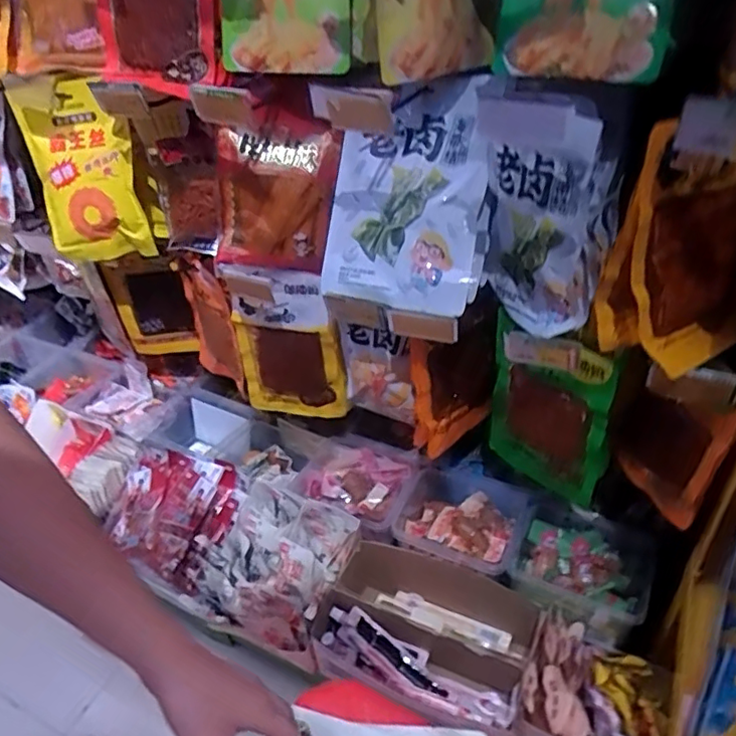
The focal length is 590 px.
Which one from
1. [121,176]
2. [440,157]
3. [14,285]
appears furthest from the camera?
[14,285]

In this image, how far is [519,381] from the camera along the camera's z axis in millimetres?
813

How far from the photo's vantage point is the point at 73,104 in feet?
2.84

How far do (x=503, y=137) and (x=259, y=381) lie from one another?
59.6cm

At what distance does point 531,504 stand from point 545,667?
10.82 inches

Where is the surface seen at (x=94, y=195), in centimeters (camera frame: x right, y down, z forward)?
(-42.1, -26.5, 89.9)

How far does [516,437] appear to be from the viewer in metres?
0.86

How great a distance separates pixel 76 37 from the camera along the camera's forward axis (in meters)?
0.83

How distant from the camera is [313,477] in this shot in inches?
43.12

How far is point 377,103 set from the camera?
0.58m

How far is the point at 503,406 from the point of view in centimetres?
85.1

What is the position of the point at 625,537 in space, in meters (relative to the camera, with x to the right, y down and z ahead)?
(0.426, 0.280, 0.967)

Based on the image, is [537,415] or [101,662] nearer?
[537,415]

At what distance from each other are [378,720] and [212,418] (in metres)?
0.92

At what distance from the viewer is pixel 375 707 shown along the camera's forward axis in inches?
21.15

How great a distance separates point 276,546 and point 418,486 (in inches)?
11.01

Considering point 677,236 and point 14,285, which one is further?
point 14,285

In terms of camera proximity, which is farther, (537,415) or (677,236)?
(537,415)

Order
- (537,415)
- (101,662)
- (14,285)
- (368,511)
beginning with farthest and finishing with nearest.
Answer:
(14,285) → (101,662) → (368,511) → (537,415)

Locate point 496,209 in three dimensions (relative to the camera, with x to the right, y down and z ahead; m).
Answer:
(0.153, -0.189, 0.699)

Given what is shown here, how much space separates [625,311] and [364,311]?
0.32 m

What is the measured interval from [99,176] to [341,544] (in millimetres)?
690

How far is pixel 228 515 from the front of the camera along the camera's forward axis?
1081 mm
